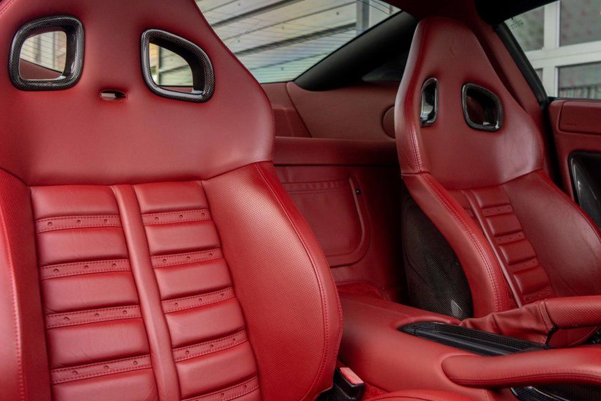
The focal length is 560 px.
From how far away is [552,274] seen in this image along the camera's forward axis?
1.92 meters

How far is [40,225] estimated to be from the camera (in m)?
1.03

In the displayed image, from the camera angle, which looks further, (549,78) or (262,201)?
(549,78)

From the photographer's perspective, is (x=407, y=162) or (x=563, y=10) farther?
(x=563, y=10)

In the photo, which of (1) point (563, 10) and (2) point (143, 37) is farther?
(1) point (563, 10)

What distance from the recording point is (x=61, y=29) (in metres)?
1.10

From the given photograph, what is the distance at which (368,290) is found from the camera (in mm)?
2018

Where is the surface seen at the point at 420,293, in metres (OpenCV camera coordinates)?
(0.40, 0.31, 1.88)

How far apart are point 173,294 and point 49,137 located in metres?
0.39

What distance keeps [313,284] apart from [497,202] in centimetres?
103

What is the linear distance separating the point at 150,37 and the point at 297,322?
2.21ft

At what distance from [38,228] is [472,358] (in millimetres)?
863

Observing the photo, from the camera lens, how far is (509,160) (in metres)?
1.99

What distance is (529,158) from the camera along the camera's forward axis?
6.70ft

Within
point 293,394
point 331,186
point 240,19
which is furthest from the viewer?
point 240,19

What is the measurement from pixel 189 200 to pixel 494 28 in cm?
165

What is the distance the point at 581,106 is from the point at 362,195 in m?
0.96

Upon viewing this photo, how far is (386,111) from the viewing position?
258cm

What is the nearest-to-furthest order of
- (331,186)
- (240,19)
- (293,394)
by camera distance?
(293,394)
(331,186)
(240,19)

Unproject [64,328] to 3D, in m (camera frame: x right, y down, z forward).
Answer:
(-0.43, 0.23, 1.01)

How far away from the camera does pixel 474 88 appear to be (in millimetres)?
1949

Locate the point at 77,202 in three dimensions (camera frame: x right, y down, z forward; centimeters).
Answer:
(-43, 0, 108)

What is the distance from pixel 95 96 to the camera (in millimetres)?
1119
